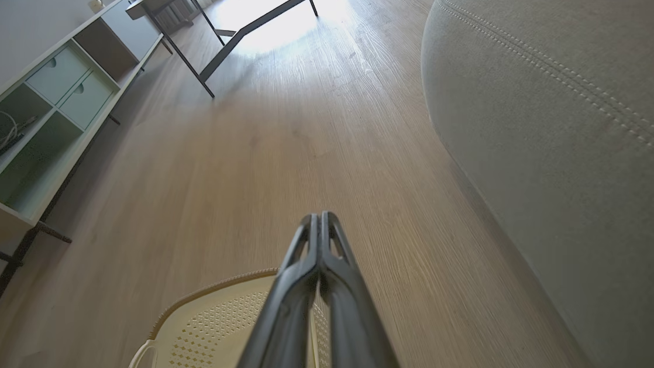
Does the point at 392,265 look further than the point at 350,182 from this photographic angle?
No

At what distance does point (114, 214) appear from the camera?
3.593 ft

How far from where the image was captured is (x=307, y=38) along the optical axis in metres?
1.333

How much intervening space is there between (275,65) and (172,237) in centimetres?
85.9

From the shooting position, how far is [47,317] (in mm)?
884

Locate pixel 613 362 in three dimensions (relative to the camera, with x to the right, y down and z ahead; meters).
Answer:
(0.235, 0.147, 0.236)

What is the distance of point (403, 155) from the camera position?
2.238 ft

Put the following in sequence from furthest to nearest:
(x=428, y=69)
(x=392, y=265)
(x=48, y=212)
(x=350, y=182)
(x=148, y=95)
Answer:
(x=148, y=95) → (x=48, y=212) → (x=350, y=182) → (x=392, y=265) → (x=428, y=69)

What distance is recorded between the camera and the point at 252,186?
84.7 cm

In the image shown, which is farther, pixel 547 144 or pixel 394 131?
pixel 394 131

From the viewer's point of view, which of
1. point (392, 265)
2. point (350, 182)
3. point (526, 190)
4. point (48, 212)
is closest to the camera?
point (526, 190)

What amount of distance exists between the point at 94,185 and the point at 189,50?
1276 millimetres

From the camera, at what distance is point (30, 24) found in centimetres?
151.0

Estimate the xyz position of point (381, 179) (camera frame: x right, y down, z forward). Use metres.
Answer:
(0.124, -0.010, 0.666)

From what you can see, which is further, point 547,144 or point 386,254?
point 386,254

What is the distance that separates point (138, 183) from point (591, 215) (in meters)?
1.363

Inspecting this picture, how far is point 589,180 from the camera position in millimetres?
199

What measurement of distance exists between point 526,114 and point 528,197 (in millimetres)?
83

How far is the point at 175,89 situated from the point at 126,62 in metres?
0.441

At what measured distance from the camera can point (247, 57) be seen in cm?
151.4

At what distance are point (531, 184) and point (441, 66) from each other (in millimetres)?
194

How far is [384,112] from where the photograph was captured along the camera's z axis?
2.642ft

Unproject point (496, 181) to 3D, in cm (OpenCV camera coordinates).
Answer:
(19.9, -0.4, 34.6)
